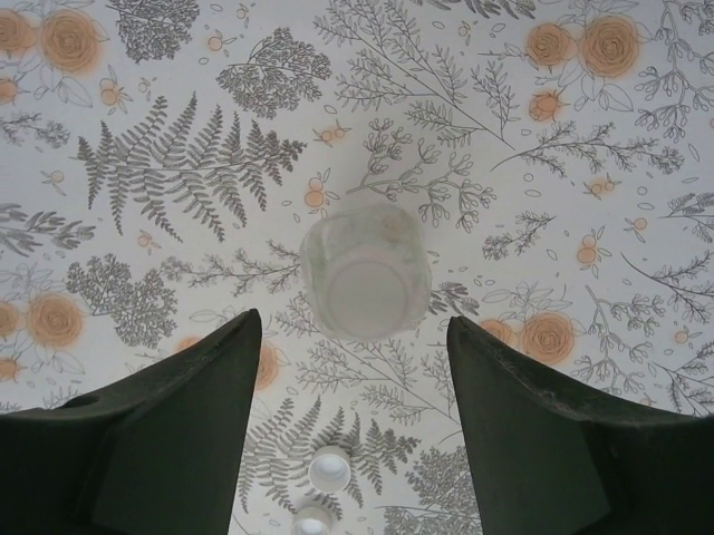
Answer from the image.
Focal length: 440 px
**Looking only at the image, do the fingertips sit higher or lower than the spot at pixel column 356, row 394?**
The fingertips are higher in the image.

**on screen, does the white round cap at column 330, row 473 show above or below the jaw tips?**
In the camera image, the white round cap at column 330, row 473 is below the jaw tips.

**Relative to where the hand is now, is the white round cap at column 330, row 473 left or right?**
To center on the white round cap at column 330, row 473, the arm must translate left.

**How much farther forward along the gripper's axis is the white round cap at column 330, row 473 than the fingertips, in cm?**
In the pointing direction, the distance still to close between the jaws and the white round cap at column 330, row 473 is 1.1 centimeters.

